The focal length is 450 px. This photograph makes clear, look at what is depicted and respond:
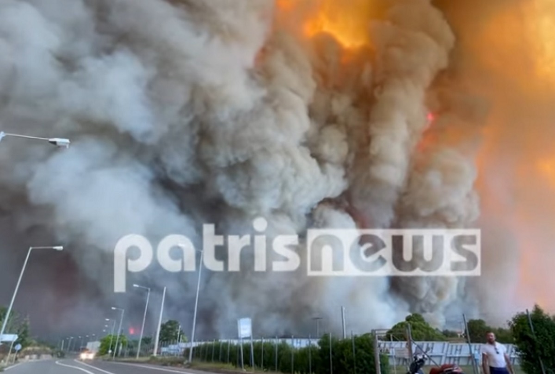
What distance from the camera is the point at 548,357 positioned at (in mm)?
10781

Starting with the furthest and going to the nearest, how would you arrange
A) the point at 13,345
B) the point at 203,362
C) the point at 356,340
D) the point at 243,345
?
the point at 13,345 → the point at 203,362 → the point at 243,345 → the point at 356,340

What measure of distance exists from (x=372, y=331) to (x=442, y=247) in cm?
2324

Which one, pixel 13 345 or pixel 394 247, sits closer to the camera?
pixel 394 247

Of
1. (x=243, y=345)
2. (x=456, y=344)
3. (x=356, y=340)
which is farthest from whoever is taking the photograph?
(x=243, y=345)

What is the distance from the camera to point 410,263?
35.5 m

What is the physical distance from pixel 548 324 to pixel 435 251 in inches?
898

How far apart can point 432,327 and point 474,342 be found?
12146 millimetres

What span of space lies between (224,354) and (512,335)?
20018 millimetres

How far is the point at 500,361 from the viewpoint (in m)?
7.79

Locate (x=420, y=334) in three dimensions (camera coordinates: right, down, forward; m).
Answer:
(10.47, 10.76, 32.59)

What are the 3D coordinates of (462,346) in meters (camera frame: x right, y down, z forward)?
(8.03, 6.94, 19.33)

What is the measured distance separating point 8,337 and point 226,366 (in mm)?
17894

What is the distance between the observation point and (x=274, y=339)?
72.1ft

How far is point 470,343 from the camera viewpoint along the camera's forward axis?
1141 centimetres

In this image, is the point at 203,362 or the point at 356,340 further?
the point at 203,362

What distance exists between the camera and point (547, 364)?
10.7m

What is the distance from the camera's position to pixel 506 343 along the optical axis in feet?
50.4

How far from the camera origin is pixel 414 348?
18516 millimetres

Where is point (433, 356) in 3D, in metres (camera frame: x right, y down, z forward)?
(6.00, 6.54, 17.17)

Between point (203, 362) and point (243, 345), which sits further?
point (203, 362)

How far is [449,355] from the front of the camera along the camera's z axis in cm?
1797

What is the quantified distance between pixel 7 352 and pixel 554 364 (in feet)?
191
